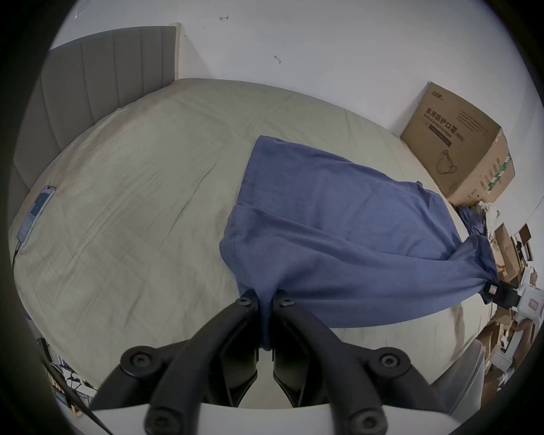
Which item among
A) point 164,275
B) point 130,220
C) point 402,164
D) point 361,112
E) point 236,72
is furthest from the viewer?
point 361,112

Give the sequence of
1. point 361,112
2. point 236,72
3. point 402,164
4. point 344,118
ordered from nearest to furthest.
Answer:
point 402,164
point 344,118
point 236,72
point 361,112

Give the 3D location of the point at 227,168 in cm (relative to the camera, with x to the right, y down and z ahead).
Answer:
(-7.4, -8.2, 27.2)

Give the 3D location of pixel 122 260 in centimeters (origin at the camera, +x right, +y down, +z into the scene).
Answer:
(-17.4, 5.2, 14.7)

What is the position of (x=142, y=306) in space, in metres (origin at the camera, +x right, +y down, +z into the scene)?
(-0.132, 0.093, 0.127)

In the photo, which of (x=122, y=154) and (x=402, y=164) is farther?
(x=402, y=164)

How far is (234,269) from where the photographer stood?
6.77 inches

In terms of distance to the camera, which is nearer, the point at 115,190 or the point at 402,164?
the point at 115,190

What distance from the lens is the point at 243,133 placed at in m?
0.355

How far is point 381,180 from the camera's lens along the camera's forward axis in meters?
0.329

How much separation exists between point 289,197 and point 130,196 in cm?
24.3

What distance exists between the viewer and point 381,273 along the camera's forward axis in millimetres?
192

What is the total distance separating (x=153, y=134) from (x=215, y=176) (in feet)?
0.725

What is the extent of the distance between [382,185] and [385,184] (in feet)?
0.050

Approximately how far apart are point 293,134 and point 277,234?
312 mm

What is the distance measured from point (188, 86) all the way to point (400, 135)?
52.32 inches

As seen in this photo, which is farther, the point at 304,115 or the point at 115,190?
the point at 304,115

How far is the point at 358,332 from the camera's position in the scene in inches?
6.32

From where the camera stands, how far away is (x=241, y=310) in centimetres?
7.8

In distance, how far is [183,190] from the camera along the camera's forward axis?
0.226 metres

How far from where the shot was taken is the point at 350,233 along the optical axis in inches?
8.98

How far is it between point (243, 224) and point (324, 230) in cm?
10.6

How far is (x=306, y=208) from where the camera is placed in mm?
240
